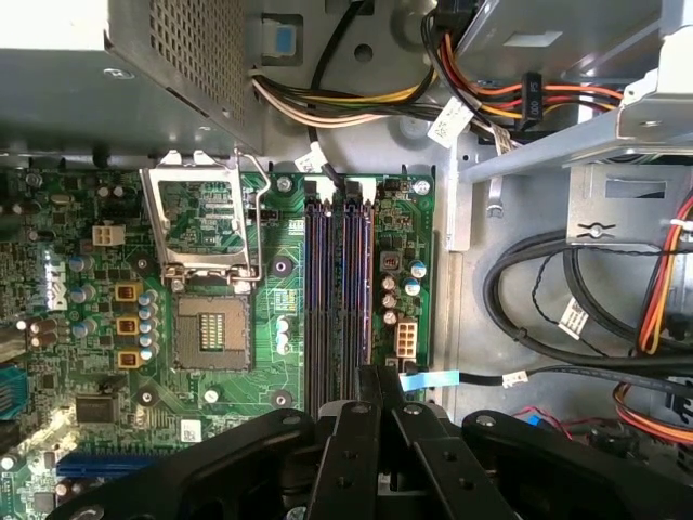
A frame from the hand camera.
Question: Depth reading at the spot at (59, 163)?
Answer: About 225 millimetres.

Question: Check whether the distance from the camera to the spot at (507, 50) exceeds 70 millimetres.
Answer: Yes.

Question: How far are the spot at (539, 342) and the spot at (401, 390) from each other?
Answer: About 129 millimetres.

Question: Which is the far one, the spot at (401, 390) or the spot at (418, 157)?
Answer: The spot at (418, 157).

